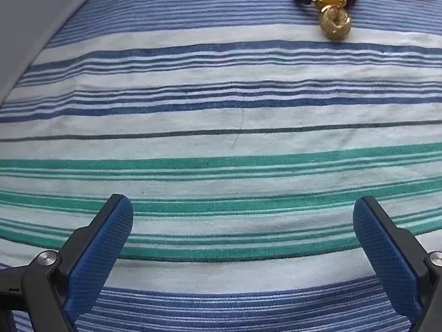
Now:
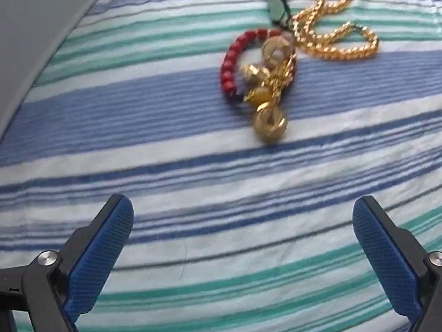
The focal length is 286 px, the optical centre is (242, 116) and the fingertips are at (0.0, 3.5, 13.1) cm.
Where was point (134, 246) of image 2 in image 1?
[187, 112]
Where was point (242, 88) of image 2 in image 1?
out of view
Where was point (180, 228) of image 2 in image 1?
[239, 98]
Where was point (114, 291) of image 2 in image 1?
[155, 157]
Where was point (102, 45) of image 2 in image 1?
out of view
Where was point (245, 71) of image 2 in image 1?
out of view
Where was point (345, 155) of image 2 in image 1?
[405, 64]
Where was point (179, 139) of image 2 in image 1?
[246, 26]
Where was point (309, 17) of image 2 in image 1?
out of view
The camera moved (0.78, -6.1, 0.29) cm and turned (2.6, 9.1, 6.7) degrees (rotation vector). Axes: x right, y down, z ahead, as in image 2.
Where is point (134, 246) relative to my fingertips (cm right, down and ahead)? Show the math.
In image 1: (187, 112)
Lens distortion: too large to triangulate
Depth by eye ≈ 13.5 cm
Right of the camera ≈ -5.8 cm
Down from the camera ≈ 7.0 cm
Offset = (right, down, depth) - fingertips = (-5.8, 7.0, 13.5) - (0.0, 3.5, 13.1) = (-5.8, 3.5, 0.4) cm
Would the fingertips close on that exact spot? no
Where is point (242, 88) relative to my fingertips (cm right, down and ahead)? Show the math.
In image 1: out of view, so can't triangulate
Depth by eye ≈ 19.3 cm
Right of the camera = (x - centre x) * depth / focal length = (242 - 242) * 19.3 / 286 = 0.0 cm
Down from the camera = (y - centre y) * depth / focal length = (88 - 116) * 19.3 / 286 = -1.9 cm
Offset = (right, down, depth) - fingertips = (0.0, -1.9, 19.3) - (0.0, 3.5, 13.1) = (0.0, -5.4, 6.2) cm
Would the fingertips close on that exact spot? no
